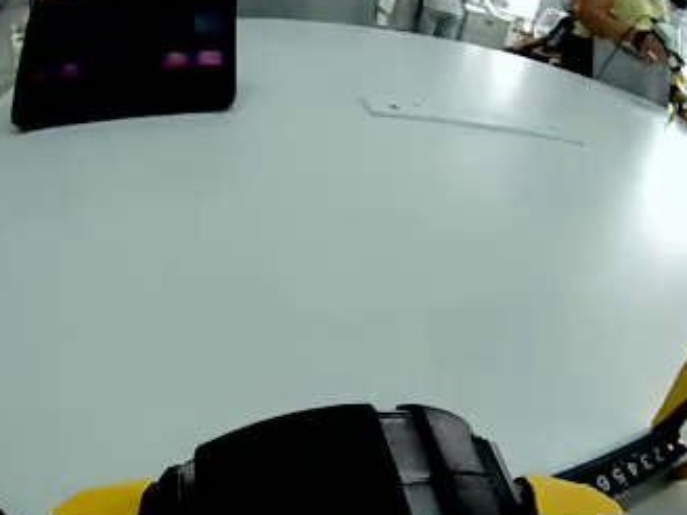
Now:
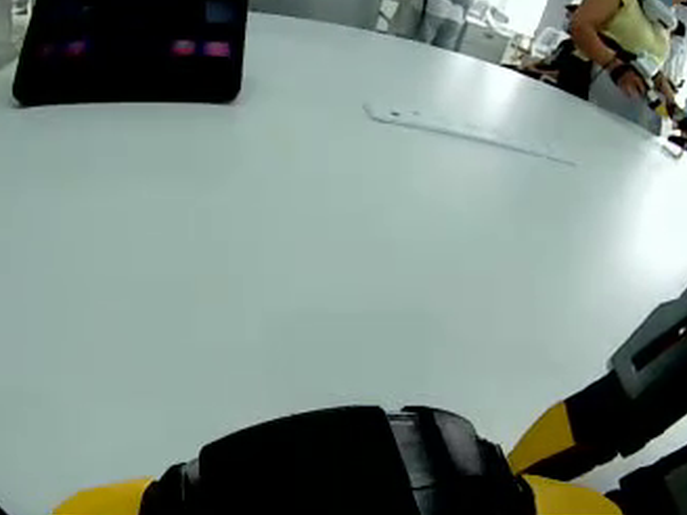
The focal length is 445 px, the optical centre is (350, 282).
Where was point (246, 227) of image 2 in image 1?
[245, 230]
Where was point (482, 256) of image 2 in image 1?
[488, 242]
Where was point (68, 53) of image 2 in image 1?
[62, 75]
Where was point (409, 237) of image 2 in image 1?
[412, 228]
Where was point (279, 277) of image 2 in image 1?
[280, 277]
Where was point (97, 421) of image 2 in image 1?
[103, 431]
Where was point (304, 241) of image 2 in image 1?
[305, 240]
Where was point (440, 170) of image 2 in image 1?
[443, 159]
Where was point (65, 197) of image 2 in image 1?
[68, 216]
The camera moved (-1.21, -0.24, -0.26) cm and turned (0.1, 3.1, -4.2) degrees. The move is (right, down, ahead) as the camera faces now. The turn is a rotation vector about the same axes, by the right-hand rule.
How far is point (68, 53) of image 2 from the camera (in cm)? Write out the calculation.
In image 1: (62, 75)
Lens distortion: too large to triangulate
Depth by eye ≈ 32.0 cm
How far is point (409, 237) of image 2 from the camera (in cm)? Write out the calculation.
In image 1: (412, 228)
Lens distortion: small
Corrected for the turn = (412, 228) rotated by (-0.1, -3.1, 4.2) degrees = (391, 233)
Parallax in x = 391 − 409 = -18 px
Pixels from centre = 391 − 350 = 41 px
Depth = (focal length × move right − pixels from centre × move ahead) / parallax = (445 × (-1.21) − 41 × (-0.26)) / (-18) = (-538.45 − (-10.66)) / (-18) = -527.79 / (-18) = 29.3 cm
